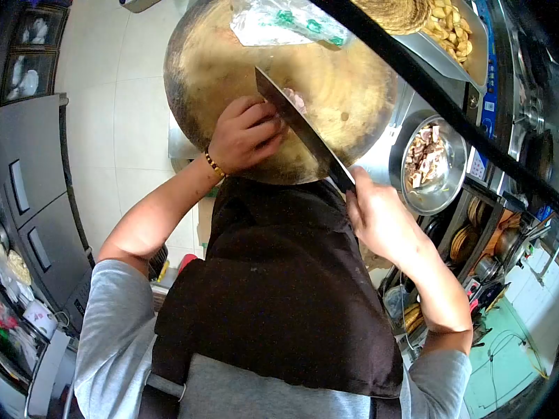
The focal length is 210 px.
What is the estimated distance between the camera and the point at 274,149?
1.003ft

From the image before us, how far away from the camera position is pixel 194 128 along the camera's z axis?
12.53 inches

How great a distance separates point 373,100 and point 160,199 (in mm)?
393

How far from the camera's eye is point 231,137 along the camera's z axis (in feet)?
0.888

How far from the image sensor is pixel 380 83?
0.310 meters

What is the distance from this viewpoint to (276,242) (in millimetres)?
264

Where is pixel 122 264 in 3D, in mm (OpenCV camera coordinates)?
(-203, 71, 216)

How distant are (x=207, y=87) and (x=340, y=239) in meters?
0.309

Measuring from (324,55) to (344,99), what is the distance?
86 millimetres

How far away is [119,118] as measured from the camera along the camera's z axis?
3.241 ft

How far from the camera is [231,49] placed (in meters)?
0.267

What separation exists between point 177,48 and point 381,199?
1.228 feet

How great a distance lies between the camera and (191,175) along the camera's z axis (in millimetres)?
296

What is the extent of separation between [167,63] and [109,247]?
0.993ft

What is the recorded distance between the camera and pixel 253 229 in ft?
0.991

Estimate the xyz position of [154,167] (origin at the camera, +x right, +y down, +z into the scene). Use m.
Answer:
(-0.880, -0.303, 1.307)

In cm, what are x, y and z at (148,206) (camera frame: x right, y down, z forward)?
(-18.8, -0.5, 26.8)

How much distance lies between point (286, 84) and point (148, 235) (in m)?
0.317
